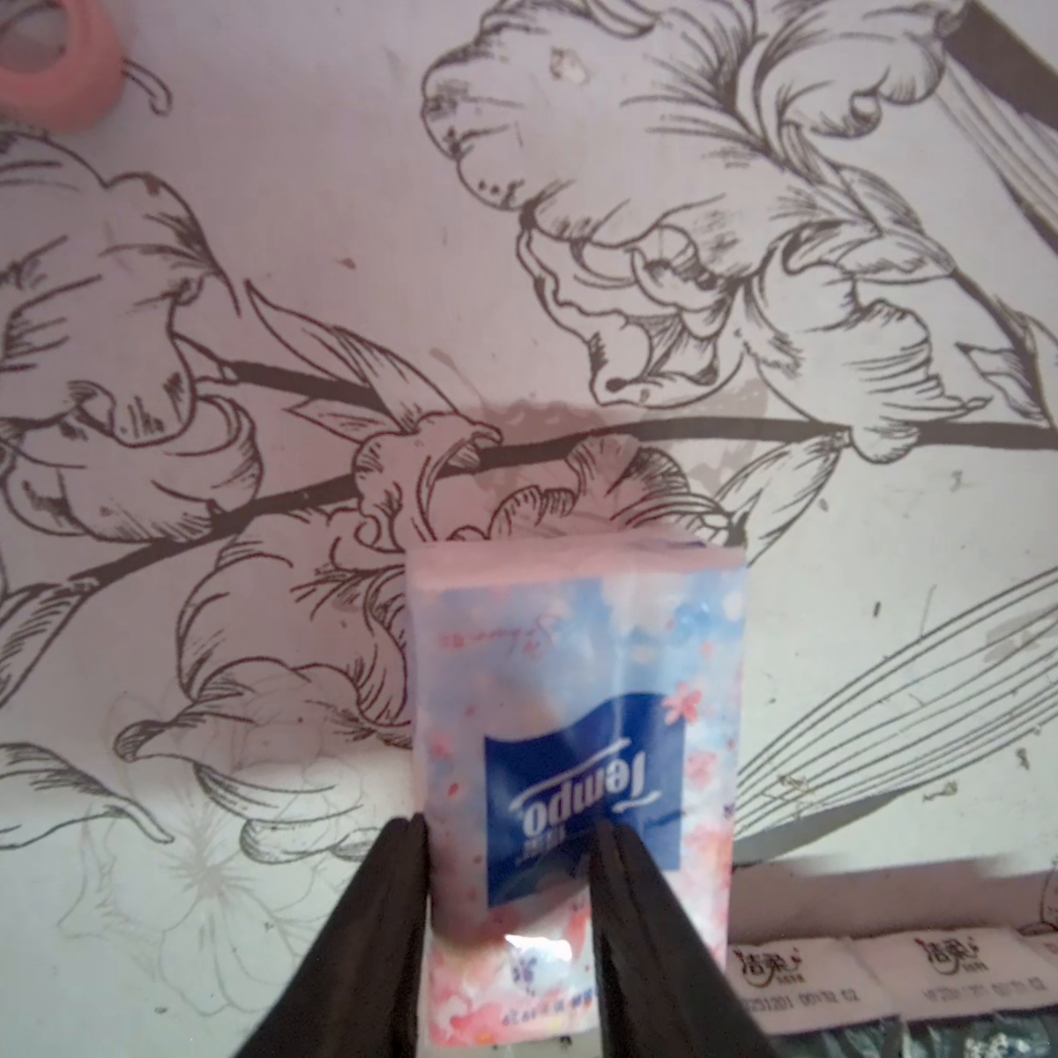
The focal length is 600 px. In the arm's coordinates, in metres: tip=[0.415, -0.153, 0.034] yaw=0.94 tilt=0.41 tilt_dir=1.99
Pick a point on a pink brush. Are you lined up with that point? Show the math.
Pink brush: at (61, 97)
Where the gripper would land: (516, 855)
Error right in the image ~ -0.063 m
Error up in the image ~ 0.108 m
Image right, in the arm's axes = (cos(yaw), sin(yaw)) = (cos(0.94), sin(0.94)) = (0.590, 0.808)
Image up, in the arm's axes = (-sin(yaw), cos(yaw)) = (-0.808, 0.590)
Move = error right * image right + error up * image up = -0.063 * (0.590, 0.808) + 0.108 * (-0.808, 0.590) = (-0.124, 0.013) m
New position = tip + move = (0.415, -0.153) + (-0.124, 0.013) = (0.291, -0.140) m
Length of the move = sqrt((-0.124)**2 + 0.013**2) = 0.125 m
Lined up (within 0.02 m)? 0.125 >= 0.02, so no
